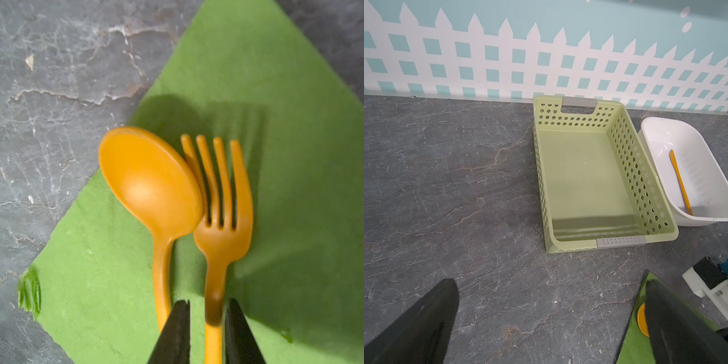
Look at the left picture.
Operator: Give an estimate of the distance between the orange spoon seen at (151,184) and the surface at (98,195). [inches]
Robot: 1.6
Operator: I need to know: is the orange spoon seen at (151,184) nearer the camera than the surface at (98,195) is?
Robot: yep
Operator: Need depth of the green paper napkin seen at (337,252) from the camera. [inches]
Robot: 3.0
